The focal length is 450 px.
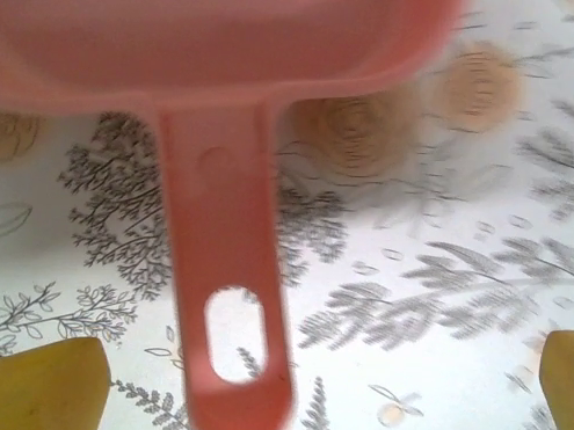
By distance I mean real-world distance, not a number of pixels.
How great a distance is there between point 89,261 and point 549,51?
0.163 meters

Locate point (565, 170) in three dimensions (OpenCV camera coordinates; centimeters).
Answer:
(9.9, -1.6, 15.3)

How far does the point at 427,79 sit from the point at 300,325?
0.090 metres

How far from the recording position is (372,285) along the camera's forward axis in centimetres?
15.1

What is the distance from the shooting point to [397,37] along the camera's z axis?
0.137 m

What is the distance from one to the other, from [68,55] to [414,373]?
0.150m

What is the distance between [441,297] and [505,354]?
1.38 inches

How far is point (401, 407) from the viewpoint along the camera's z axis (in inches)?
6.30

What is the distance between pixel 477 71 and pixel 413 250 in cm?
6.3

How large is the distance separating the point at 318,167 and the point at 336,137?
0.44 inches

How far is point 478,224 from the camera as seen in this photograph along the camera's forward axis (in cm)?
15.2

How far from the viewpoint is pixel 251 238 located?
11.0 centimetres

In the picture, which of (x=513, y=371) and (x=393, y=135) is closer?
(x=393, y=135)

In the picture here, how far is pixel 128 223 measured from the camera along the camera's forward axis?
13.8 centimetres

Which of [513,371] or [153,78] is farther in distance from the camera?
[513,371]

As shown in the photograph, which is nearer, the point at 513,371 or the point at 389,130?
the point at 389,130

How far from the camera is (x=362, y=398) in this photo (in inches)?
6.21

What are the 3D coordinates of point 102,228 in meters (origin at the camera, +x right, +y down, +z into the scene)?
(-0.055, 0.004, 0.137)

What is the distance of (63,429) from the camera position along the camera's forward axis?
85 millimetres

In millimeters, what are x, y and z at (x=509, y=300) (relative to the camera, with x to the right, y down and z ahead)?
(80, 31, 159)

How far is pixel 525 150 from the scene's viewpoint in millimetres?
150
